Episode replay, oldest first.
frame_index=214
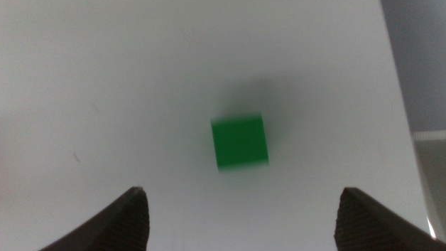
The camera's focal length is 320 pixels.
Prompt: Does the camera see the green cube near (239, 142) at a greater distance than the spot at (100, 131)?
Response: No

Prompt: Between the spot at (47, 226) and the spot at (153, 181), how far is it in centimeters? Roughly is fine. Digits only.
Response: 12

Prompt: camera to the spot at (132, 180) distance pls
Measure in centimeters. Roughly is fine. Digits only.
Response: 34

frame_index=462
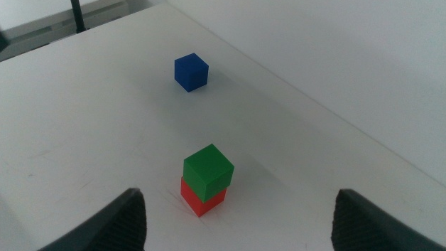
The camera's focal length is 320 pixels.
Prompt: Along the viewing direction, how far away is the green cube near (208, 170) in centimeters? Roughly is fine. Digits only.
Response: 42

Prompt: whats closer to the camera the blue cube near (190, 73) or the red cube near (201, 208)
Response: red cube

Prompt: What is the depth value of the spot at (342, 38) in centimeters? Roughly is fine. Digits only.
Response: 59

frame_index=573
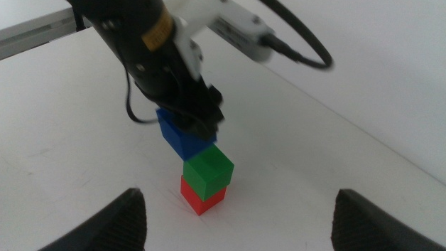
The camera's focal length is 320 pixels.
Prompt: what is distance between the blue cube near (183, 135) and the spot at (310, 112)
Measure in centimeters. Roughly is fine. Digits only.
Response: 41

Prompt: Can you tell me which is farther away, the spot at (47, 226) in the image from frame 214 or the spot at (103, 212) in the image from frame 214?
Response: spot at (47, 226) in the image from frame 214

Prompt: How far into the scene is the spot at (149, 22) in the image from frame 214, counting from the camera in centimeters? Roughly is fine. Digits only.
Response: 36

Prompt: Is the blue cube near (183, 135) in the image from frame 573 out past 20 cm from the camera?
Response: Yes

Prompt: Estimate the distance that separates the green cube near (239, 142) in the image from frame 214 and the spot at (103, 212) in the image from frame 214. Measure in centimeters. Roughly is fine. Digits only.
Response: 21

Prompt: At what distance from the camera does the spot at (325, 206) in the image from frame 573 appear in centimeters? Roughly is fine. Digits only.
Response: 53

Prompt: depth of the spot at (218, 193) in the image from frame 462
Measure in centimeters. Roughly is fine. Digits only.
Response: 47

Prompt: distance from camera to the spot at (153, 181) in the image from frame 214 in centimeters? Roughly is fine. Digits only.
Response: 34

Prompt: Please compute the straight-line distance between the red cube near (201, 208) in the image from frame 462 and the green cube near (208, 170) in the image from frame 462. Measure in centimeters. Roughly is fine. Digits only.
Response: 7

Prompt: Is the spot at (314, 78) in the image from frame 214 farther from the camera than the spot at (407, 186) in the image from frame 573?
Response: No

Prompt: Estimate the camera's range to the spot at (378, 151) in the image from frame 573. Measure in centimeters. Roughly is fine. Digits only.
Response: 63

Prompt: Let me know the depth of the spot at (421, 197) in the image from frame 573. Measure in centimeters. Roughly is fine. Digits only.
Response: 57

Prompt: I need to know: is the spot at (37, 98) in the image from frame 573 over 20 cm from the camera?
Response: Yes

